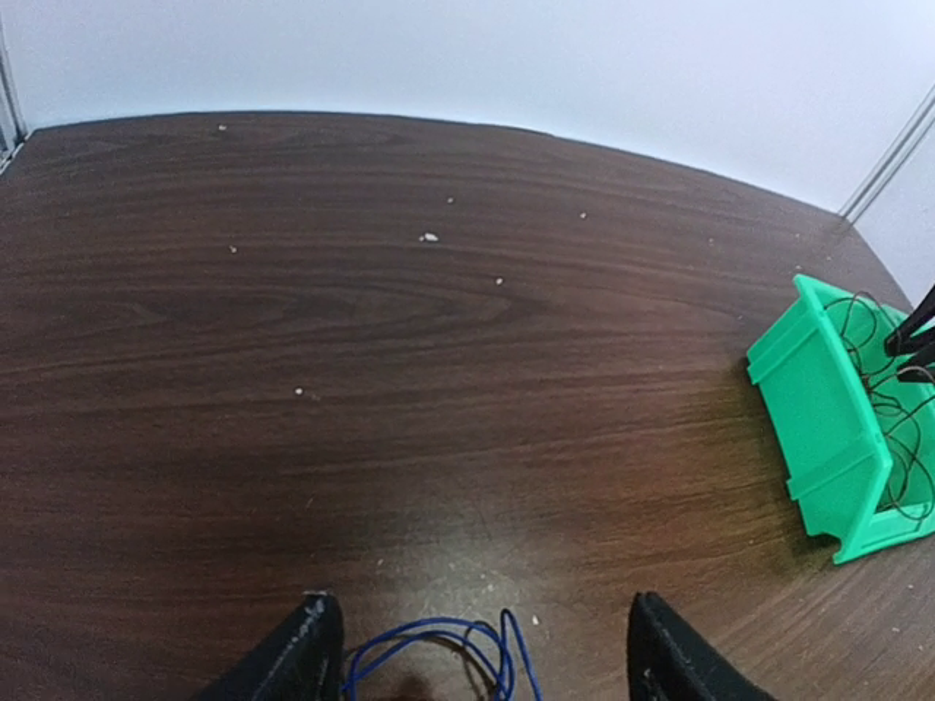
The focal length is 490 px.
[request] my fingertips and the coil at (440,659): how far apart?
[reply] 10.7 cm, roughly.
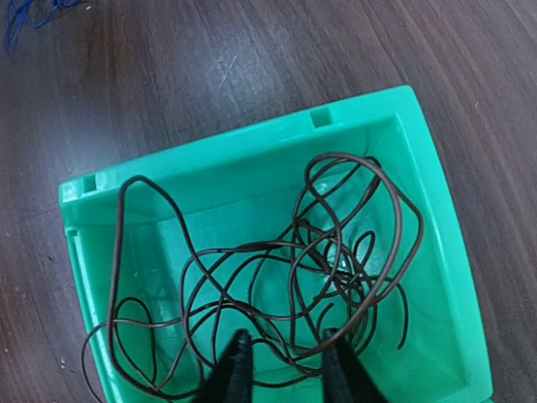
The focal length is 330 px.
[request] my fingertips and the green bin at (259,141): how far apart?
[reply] 6.6 cm, roughly.
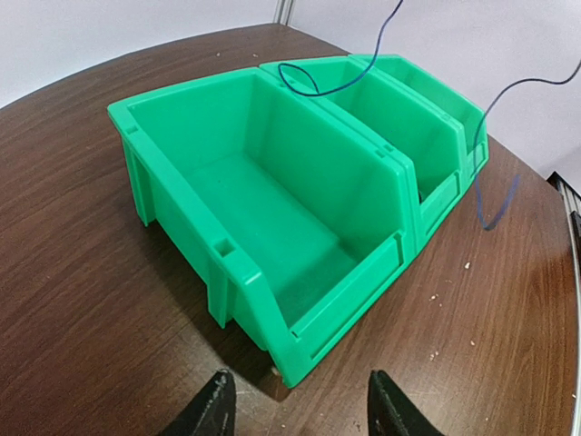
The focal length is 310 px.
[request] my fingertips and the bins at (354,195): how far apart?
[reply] 13.4 cm, roughly.
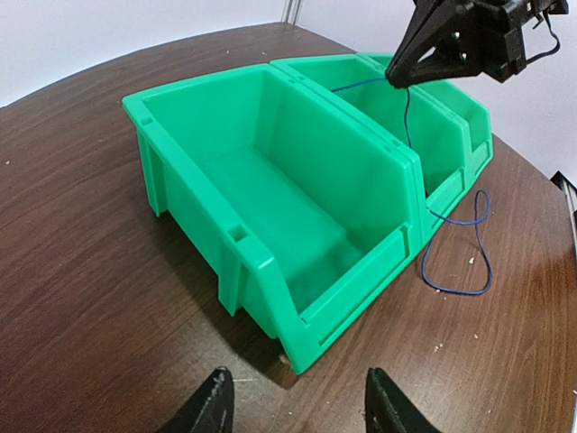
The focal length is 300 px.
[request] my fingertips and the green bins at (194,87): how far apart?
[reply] 18.2 cm, roughly.
